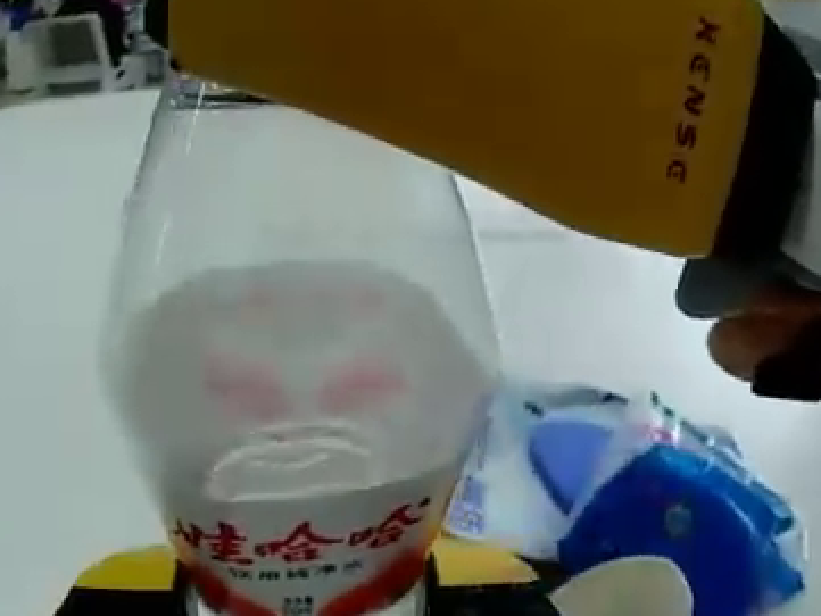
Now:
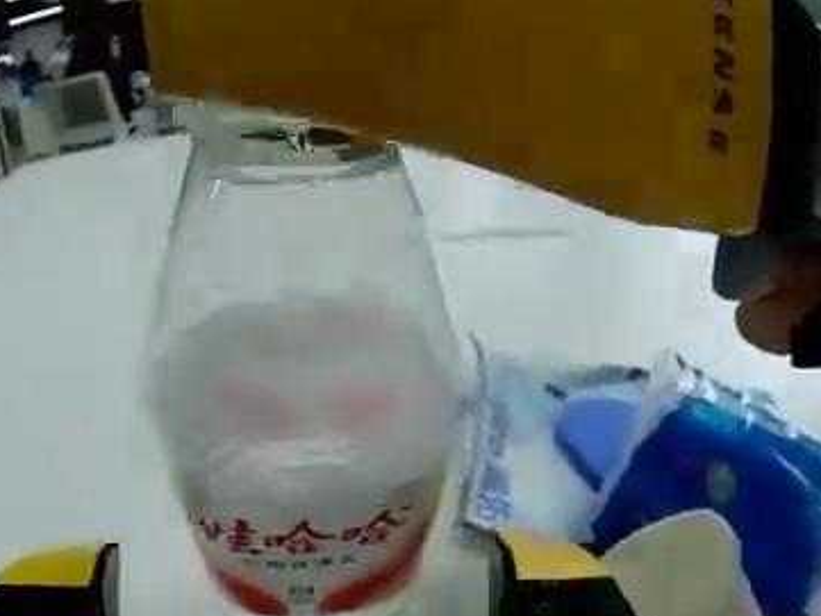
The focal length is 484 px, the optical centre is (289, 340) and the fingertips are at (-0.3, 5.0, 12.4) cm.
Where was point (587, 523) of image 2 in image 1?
[554, 543]
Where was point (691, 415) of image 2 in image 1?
[659, 458]
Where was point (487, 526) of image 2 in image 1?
[462, 536]
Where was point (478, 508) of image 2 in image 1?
[455, 518]
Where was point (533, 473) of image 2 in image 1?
[507, 489]
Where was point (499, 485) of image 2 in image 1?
[475, 497]
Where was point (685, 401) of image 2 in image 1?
[656, 446]
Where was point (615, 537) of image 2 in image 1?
[580, 565]
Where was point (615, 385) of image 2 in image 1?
[589, 407]
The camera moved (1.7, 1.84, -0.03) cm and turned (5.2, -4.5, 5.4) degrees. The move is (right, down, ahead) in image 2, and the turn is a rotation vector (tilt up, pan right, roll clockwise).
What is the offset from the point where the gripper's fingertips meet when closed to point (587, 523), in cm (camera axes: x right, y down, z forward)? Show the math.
Same point in image 1: (554, 543)
Lens distortion: large, but it has little effect on this depth
Corrected for the turn = (554, 543) rotated by (-5.2, 4.5, -5.4) degrees = (641, 578)
Parallax in y = 578 - 523 = 55 px
Pixels from centre = 578 - 340 = 238 px
Depth = (focal length * move down - pixels from centre * move ahead) / parallax = (484 * 1.84 - 238 * (-0.03)) / 55 = (890.56 - (-7.14)) / 55 = 897.7 / 55 = 16.3 cm
Right of the camera ~ 12.4 cm
Down from the camera ~ 7.6 cm
Offset = (right, down, depth) - fingertips = (12.4, 7.6, 16.3) - (-0.3, 5.0, 12.4) = (12.7, 2.6, 3.9) cm
If I closed now, would that point be between the fingertips? no
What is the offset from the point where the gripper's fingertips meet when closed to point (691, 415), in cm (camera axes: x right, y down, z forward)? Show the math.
Same point in image 1: (659, 458)
Lens distortion: too large to triangulate
Estimated depth ~ 13.4 cm
Right of the camera ~ 15.2 cm
Down from the camera ~ 2.8 cm
Offset = (right, down, depth) - fingertips = (15.2, 2.8, 13.4) - (-0.3, 5.0, 12.4) = (15.5, -2.2, 1.0) cm
If I closed now, would that point be between the fingertips? no
